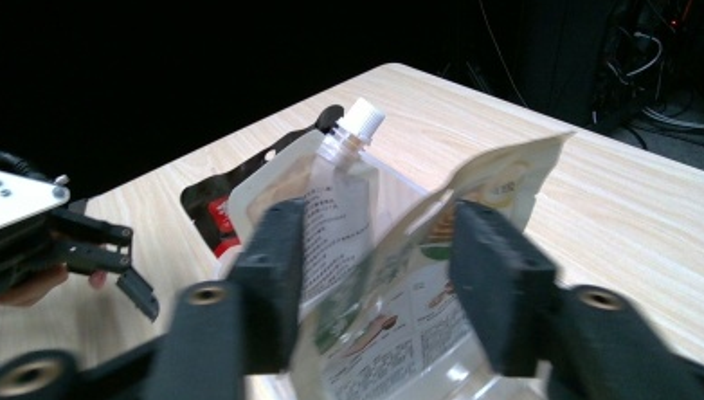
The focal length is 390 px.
Q: Distance of the capped pouch at (341, 200) from the lens?
A: 22.7cm
Q: depth check: pixel (665, 69) vs pixel (348, 166), which is farther
A: pixel (665, 69)
Q: Find the real distance, not the image one, between the capped pouch at (341, 200) and pixel (276, 253).
A: 15.1cm
Q: how far apart pixel (627, 26) and pixel (425, 274)
A: 152.6cm
Q: Checking: how far is pixel (425, 274) from my camera right now?
A: 16.9cm
Q: What's the depth to pixel (627, 26)?
A: 128.3cm
Q: Depth reading at pixel (276, 253)?
A: 7.6cm
